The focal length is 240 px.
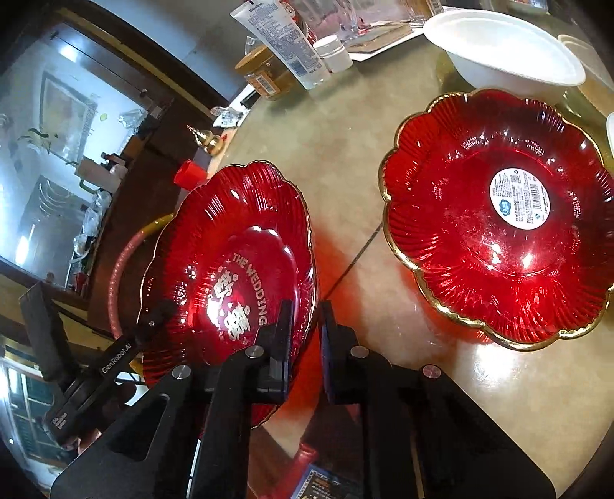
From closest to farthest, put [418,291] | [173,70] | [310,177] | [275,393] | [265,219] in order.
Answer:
[275,393]
[418,291]
[265,219]
[310,177]
[173,70]

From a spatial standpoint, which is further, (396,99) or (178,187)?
(178,187)

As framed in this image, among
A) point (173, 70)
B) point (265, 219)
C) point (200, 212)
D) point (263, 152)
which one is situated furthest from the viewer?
point (173, 70)

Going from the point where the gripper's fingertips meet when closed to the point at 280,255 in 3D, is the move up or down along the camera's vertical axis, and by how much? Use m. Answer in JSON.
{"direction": "up", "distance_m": 0.033}

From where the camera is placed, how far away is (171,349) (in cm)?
17.5

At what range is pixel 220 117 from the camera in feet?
1.444

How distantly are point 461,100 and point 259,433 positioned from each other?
0.304 meters

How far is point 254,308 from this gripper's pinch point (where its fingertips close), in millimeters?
54

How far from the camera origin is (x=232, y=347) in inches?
6.54

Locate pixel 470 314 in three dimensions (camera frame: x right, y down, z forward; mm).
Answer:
(67, 26, 76)

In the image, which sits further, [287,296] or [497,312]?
[287,296]

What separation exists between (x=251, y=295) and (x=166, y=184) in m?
1.101

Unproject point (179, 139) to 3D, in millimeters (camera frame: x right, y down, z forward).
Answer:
(-684, -610, 1063)

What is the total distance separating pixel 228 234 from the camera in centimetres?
20.2

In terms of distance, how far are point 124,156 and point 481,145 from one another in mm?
1281

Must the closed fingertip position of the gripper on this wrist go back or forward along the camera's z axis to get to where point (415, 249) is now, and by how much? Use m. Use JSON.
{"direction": "back", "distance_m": 0.026}

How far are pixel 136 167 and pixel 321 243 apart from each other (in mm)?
1110

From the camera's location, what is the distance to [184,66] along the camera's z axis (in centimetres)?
102.2

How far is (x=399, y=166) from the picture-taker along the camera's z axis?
0.124 metres

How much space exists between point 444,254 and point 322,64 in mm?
285

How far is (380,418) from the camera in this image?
0.161 ft

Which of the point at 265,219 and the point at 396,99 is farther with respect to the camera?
the point at 396,99

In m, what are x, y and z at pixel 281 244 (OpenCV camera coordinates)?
(-0.017, -0.005, 0.171)

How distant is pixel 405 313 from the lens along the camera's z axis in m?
0.144

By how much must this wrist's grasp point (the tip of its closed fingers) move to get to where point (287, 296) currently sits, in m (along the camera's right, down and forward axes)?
(-0.012, -0.007, 0.023)

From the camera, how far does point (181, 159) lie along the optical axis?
107.2 cm

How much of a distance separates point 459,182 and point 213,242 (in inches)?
7.97
